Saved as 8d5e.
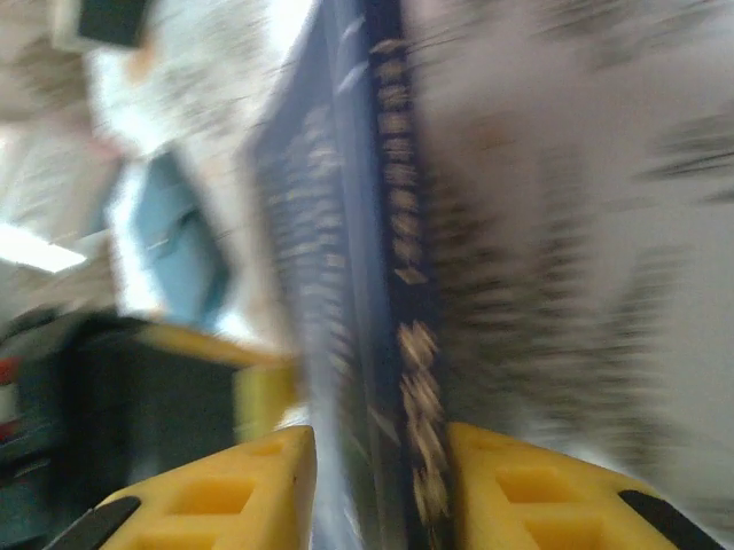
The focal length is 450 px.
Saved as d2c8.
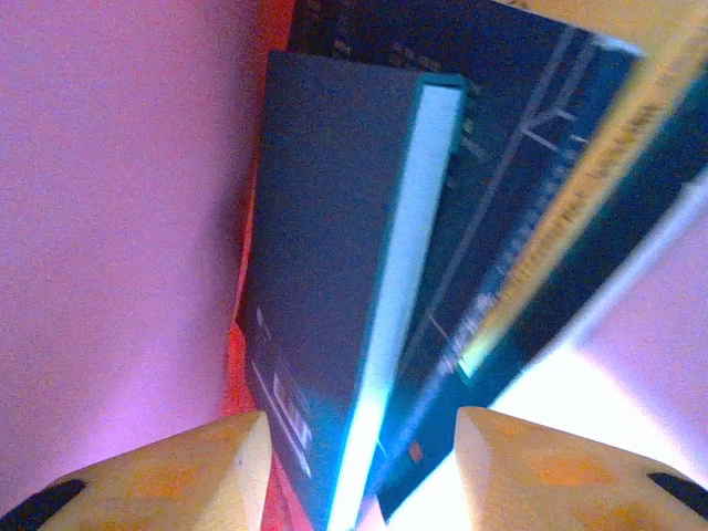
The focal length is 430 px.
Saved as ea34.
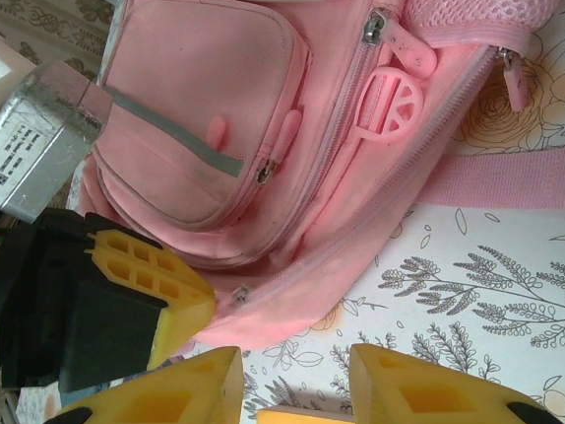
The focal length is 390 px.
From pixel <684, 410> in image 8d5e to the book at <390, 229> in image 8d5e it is 0.065 meters.
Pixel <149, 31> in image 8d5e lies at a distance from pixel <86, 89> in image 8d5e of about 0.264 meters.
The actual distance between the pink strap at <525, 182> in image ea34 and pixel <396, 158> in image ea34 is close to 0.056 meters.
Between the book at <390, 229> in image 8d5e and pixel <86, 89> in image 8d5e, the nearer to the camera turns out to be the book at <390, 229> in image 8d5e.
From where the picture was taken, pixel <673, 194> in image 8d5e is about 0.077 meters away.
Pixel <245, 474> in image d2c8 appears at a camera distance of 0.075 meters.
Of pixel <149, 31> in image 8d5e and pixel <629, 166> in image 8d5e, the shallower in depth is pixel <629, 166> in image 8d5e.
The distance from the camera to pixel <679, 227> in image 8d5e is 0.077 meters.
